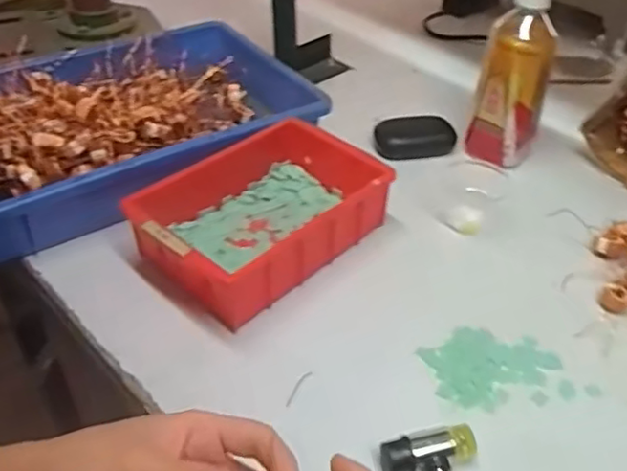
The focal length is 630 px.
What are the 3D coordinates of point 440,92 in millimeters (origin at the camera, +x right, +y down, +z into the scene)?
(168, -190, 824)

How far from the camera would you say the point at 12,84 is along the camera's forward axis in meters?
0.62

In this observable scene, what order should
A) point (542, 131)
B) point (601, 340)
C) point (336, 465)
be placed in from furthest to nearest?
point (542, 131), point (601, 340), point (336, 465)

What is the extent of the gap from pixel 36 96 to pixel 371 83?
404 millimetres

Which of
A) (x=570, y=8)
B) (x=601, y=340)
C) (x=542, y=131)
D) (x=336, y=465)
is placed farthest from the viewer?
(x=570, y=8)

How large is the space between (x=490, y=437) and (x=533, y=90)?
353mm

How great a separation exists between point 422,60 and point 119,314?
0.55m

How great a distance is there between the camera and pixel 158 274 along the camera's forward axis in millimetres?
528

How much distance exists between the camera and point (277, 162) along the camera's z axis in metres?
0.62

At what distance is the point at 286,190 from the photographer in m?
0.61

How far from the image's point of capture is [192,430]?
12.64 inches

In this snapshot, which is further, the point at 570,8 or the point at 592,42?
the point at 570,8

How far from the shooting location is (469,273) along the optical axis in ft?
1.77

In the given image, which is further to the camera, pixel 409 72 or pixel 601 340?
pixel 409 72

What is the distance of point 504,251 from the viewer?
22.05 inches

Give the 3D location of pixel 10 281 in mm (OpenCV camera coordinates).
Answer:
(-308, 47, 658)

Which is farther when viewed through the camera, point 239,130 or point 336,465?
point 239,130

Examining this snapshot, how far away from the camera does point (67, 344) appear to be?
86.6cm

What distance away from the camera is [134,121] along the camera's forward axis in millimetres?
605

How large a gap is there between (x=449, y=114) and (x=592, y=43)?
0.24 metres

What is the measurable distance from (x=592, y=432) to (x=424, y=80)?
52.8 centimetres

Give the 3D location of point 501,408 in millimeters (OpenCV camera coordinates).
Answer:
(134, 123, 441)

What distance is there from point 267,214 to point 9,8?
518 mm
